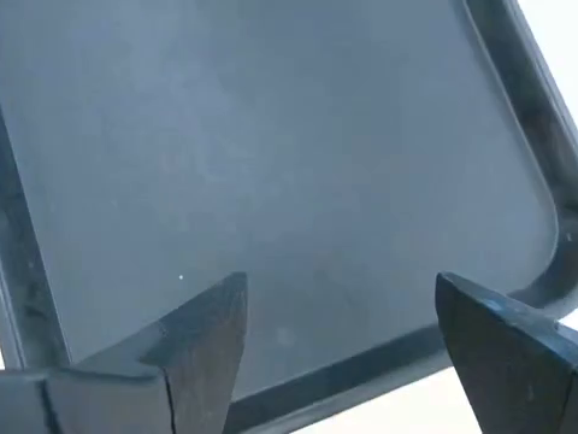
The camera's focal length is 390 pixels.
Q1. Estimate the camera's range to the surface at (455, 308). (in inches) Roughly is fine. Spell it out.
A1. four inches

Q2. So how far away from us is the surface at (195, 338) in this picture? (in inches) Roughly is fine. Spell it out.
A2. three inches

Q3. Checking: how far is the surface at (337, 24) from my camera right now? (in inches) Roughly is fine. Spell it out.
A3. ten inches

Q4. What is the distance between the camera and the surface at (570, 309)? (in inches) Roughly is fine. Spell it out.
A4. nine inches

